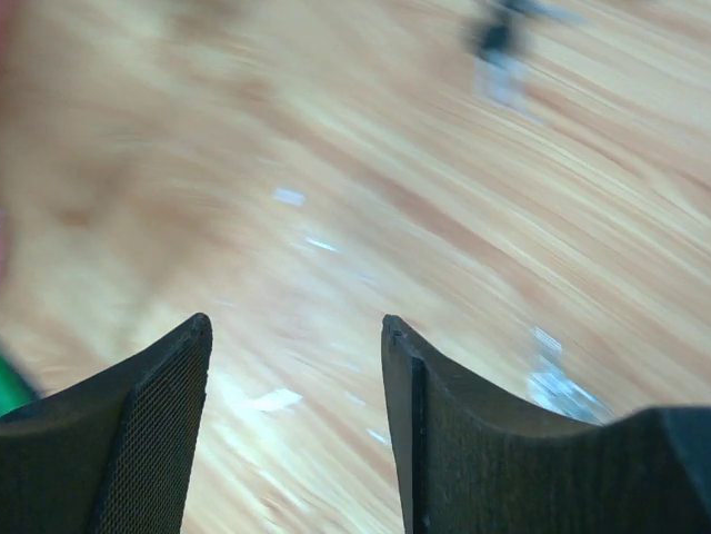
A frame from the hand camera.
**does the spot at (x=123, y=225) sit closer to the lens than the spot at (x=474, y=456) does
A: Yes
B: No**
B

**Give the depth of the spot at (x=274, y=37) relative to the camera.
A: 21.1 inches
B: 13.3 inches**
B

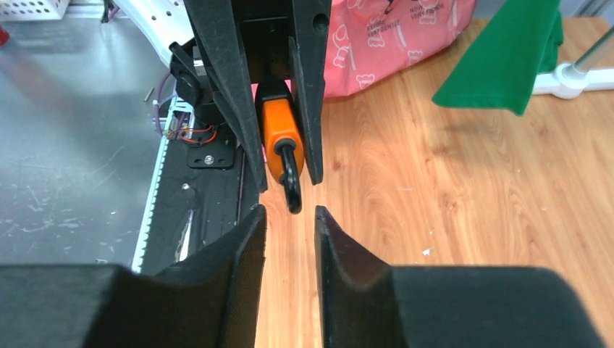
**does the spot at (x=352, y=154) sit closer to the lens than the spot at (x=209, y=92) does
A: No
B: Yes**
A

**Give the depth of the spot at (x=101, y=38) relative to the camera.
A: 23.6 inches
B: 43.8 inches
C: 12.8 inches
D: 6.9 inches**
A

